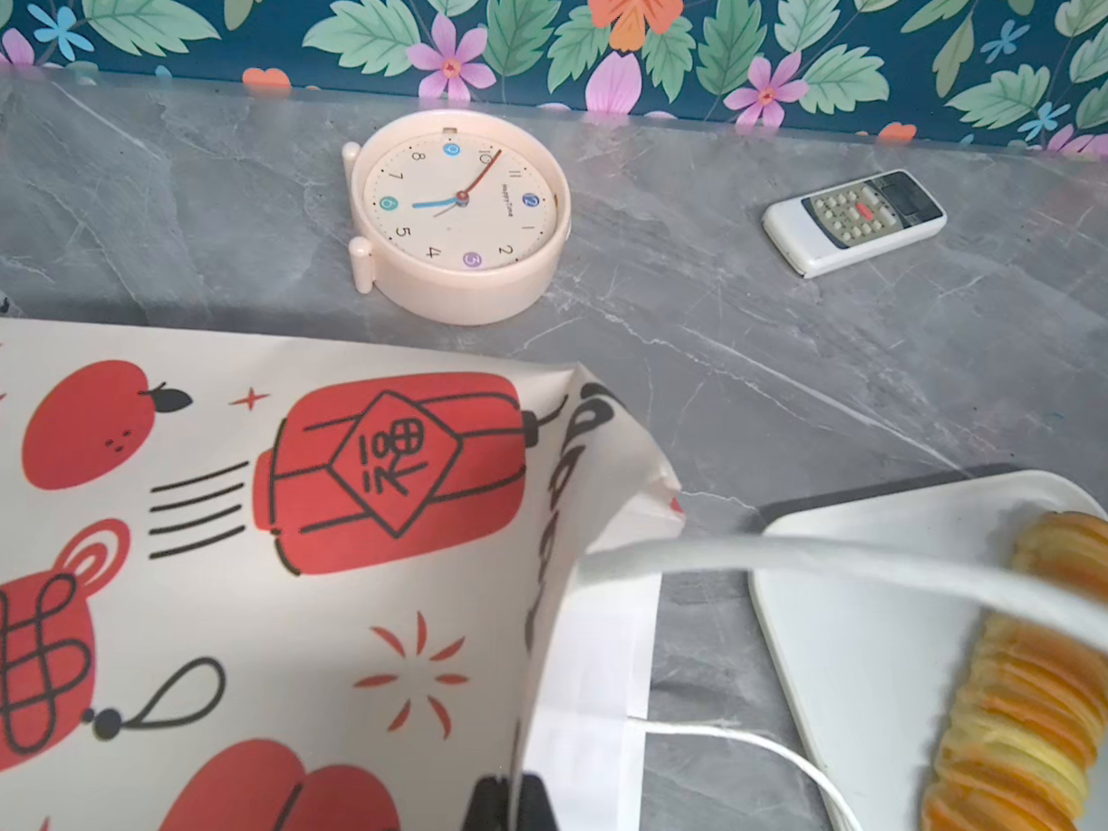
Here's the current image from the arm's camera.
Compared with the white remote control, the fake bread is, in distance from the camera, closer.
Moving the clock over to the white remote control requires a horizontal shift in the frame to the right.
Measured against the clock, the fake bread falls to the right in the image.
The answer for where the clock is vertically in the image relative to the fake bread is up.
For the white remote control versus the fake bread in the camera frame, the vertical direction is up.
